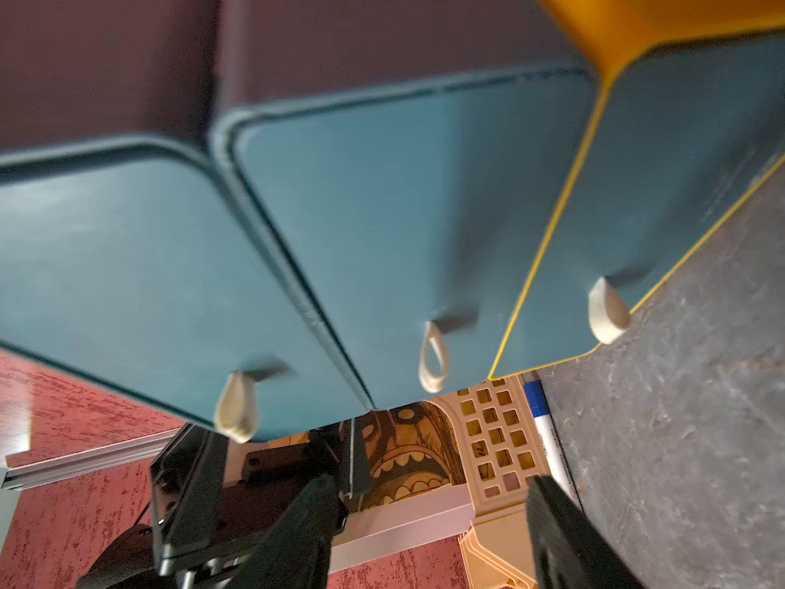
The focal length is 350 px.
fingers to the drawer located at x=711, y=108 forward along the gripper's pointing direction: 0.03m
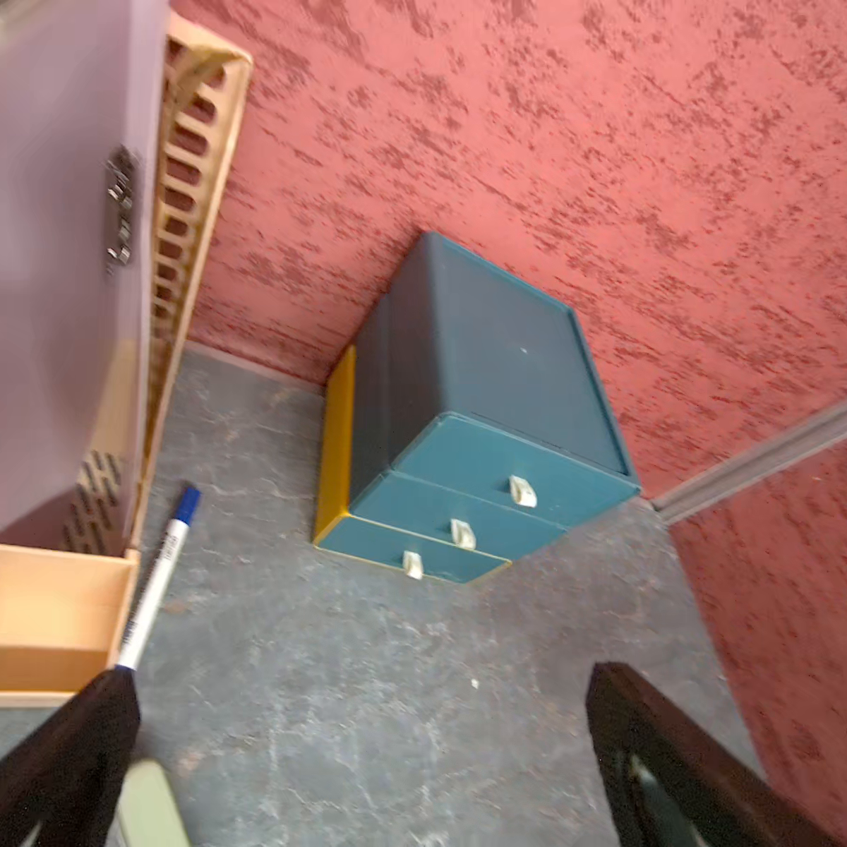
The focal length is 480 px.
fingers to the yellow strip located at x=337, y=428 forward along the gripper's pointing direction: 0.38m
